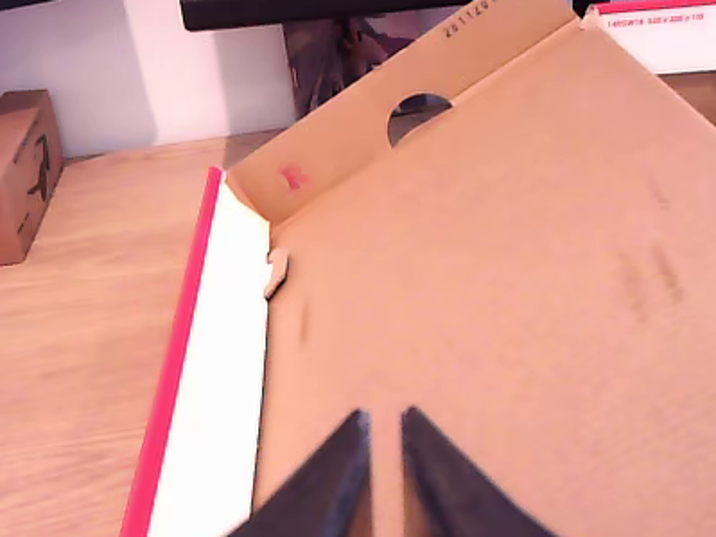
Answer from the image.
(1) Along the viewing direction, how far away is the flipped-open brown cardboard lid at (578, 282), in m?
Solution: 0.26 metres
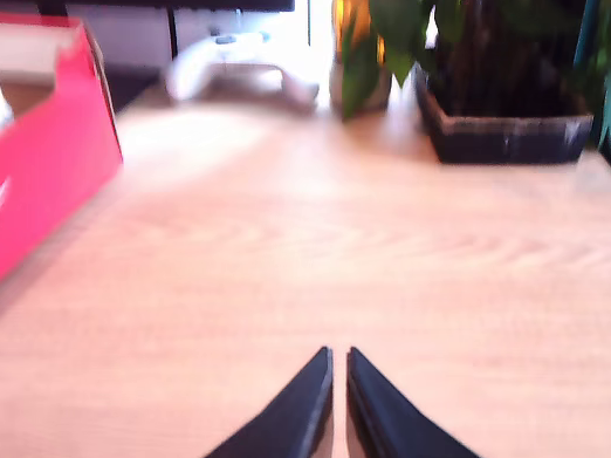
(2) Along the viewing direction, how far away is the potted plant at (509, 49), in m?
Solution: 0.46 metres
